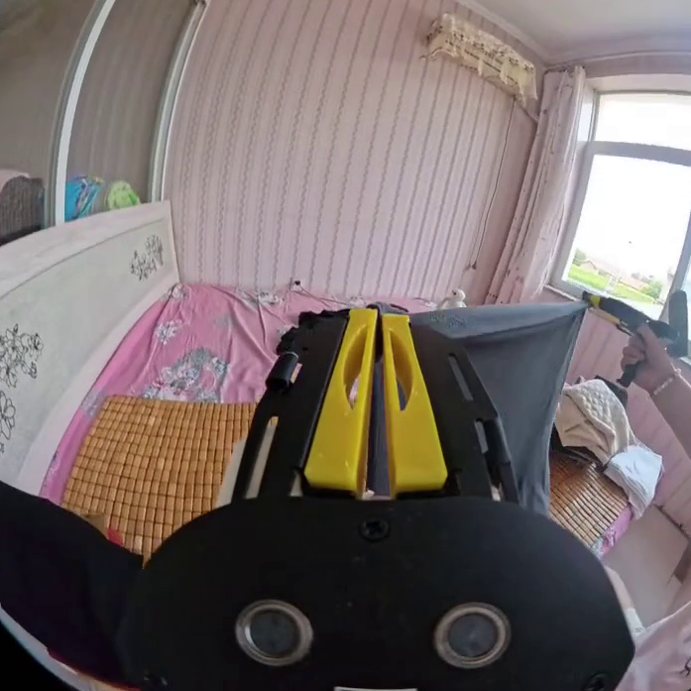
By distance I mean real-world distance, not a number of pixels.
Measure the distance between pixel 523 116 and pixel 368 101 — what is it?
1.756 m

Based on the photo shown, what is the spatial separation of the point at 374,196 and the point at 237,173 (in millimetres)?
1118

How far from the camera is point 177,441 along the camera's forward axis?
87.8cm

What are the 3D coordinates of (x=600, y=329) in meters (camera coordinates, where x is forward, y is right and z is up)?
(1.750, 2.157, 0.064)

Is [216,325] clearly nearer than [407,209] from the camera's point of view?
Yes

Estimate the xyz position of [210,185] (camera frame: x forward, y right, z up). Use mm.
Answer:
(1751, -1047, 1136)

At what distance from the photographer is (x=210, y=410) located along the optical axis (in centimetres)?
104.6

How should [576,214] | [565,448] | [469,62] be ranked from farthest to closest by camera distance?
[576,214] → [469,62] → [565,448]

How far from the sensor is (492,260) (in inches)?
105.40

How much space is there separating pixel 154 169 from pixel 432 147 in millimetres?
2247

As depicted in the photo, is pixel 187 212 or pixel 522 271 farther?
pixel 522 271

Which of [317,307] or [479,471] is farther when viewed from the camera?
[317,307]

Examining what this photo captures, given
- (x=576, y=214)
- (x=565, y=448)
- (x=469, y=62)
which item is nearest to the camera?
(x=565, y=448)

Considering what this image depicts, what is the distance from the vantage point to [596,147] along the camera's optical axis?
1575 mm

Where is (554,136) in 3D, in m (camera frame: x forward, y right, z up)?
(1.715, 2.014, 2.018)

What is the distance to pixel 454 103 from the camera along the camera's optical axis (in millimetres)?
1740

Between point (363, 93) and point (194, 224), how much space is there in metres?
1.662

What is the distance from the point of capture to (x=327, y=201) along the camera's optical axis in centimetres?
204.5

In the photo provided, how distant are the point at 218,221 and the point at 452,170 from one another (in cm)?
207.5

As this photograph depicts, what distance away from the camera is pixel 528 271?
2.293 metres

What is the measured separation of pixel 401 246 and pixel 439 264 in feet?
1.585

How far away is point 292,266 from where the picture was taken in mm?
2260

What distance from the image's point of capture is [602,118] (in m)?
1.419
